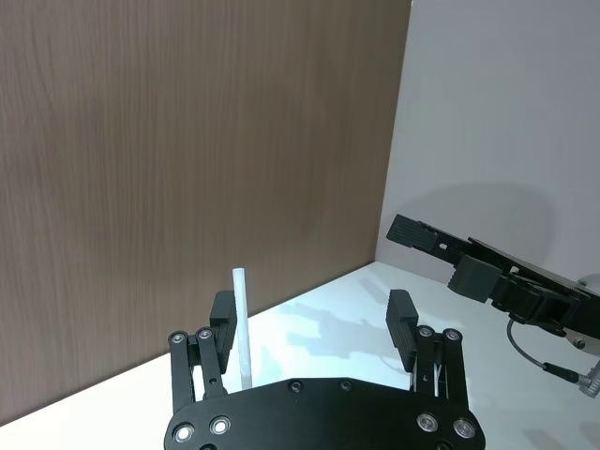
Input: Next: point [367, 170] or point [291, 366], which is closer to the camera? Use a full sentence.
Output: Between point [367, 170] and point [291, 366], the one more in the foreground is point [291, 366].
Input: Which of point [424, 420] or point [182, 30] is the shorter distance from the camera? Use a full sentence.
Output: Between point [424, 420] and point [182, 30], the one more in the foreground is point [424, 420].
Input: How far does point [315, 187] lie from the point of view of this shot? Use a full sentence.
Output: From the lens, point [315, 187] is about 64.6 cm away.
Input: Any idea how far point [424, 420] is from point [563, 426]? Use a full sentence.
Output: The direct distance between point [424, 420] and point [563, 426] works out to 42.2 cm.
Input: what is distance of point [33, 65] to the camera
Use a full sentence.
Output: The camera is separated from point [33, 65] by 30.5 cm.
